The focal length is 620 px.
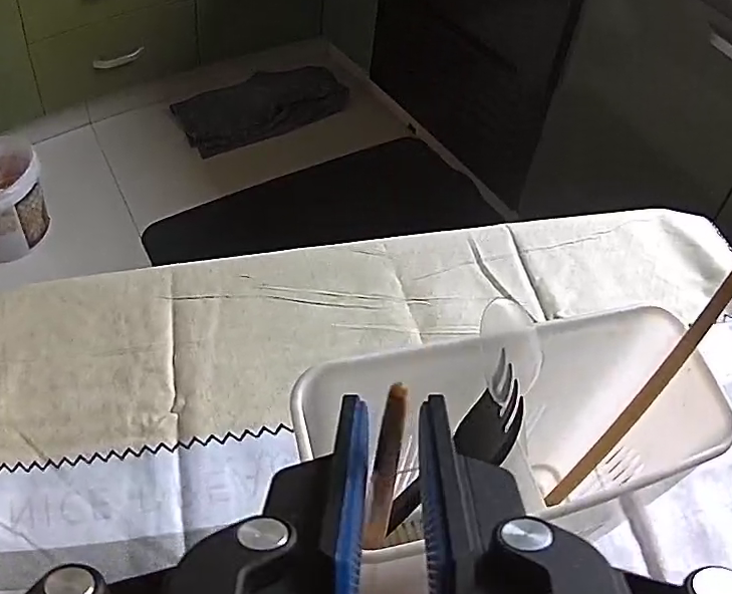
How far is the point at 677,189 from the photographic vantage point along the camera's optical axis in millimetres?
945

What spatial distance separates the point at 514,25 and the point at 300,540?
3.951ft

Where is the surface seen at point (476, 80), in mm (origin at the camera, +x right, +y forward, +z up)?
(242, 1290, 476)

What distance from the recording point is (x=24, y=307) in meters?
0.373

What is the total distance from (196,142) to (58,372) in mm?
1331

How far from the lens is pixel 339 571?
0.256ft

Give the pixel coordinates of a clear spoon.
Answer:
(512, 334)

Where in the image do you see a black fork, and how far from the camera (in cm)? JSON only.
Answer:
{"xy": [490, 410], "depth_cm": 19.9}

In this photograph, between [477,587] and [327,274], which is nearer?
[477,587]

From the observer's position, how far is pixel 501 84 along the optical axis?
122.4cm

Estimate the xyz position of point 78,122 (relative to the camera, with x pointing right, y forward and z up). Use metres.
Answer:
(-0.816, 1.563, 0.481)

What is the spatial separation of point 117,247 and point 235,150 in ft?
1.376

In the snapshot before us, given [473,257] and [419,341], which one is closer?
[419,341]

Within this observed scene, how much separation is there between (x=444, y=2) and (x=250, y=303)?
1.104 meters

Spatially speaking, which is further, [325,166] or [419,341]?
[325,166]

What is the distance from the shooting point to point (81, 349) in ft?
1.179

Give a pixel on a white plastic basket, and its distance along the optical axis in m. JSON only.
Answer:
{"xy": [686, 410], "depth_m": 0.199}

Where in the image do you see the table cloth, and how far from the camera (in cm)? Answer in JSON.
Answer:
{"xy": [115, 369], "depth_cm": 35.4}

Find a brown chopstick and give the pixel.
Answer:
(390, 462)

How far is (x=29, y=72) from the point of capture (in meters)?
1.355

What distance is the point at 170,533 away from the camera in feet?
0.974

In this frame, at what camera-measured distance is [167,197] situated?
56.97 inches
